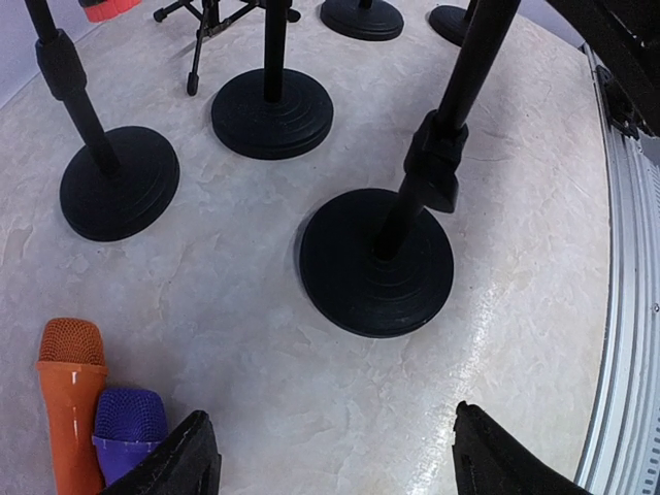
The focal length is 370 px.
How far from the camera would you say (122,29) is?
368 mm

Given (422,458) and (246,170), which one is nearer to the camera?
(422,458)

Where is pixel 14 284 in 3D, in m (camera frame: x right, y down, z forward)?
(-0.258, 0.029, 0.218)

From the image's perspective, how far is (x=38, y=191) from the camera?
0.26 m

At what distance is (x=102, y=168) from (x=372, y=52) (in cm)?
32.1

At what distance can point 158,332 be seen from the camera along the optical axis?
0.23 metres

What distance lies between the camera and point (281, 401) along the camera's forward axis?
21.9cm

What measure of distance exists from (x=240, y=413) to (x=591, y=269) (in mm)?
339

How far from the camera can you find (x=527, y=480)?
54 mm

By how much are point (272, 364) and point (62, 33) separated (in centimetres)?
24.2

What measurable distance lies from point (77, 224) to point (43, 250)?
0.04 meters

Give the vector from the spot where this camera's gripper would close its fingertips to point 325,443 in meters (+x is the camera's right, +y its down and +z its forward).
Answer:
(-0.005, 0.074, 0.116)

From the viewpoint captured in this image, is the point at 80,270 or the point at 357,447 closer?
the point at 357,447

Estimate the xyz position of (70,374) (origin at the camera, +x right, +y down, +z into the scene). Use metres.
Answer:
(-0.150, 0.073, 0.164)

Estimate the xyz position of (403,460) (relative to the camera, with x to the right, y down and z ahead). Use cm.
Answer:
(4.8, 14.1, 21.1)

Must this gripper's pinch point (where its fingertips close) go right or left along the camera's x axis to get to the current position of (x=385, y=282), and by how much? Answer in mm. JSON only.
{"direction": "right", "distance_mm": 36}

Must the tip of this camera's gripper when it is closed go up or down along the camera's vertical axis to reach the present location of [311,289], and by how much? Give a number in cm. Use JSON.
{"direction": "up", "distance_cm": 2.3}

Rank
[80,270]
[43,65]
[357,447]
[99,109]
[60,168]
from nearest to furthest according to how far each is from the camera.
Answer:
[43,65], [357,447], [80,270], [60,168], [99,109]

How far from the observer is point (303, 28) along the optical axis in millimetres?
396

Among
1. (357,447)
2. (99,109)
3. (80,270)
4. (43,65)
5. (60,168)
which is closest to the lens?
(43,65)

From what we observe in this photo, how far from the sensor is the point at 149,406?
0.17 metres

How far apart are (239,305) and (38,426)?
18.2 cm

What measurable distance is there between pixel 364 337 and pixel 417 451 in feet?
0.29

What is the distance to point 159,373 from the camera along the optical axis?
21.4 cm

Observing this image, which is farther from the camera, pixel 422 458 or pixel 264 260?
pixel 264 260

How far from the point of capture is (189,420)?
84mm

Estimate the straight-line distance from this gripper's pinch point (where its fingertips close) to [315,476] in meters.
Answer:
0.14
